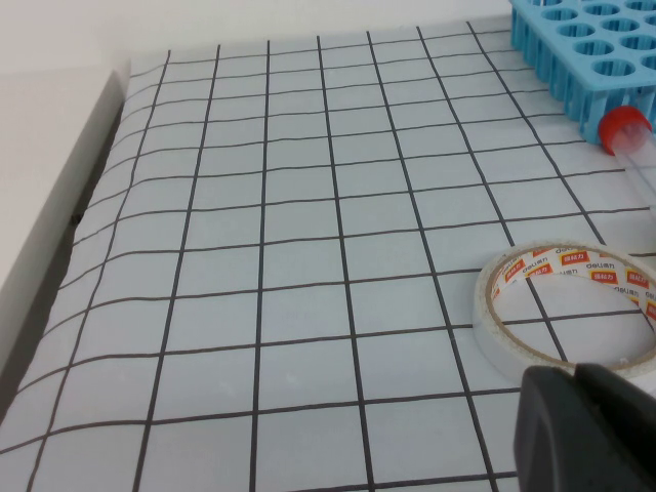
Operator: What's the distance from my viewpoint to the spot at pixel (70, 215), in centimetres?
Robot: 47.7 centimetres.
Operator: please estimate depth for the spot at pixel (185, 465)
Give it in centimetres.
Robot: 26.4 centimetres.
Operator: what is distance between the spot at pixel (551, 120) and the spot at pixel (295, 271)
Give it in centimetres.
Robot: 24.1 centimetres.
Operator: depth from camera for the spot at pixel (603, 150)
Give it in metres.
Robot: 0.431 metres.
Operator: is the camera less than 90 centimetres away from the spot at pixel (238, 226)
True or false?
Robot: True.
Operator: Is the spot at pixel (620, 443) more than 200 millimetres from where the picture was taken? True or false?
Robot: False.
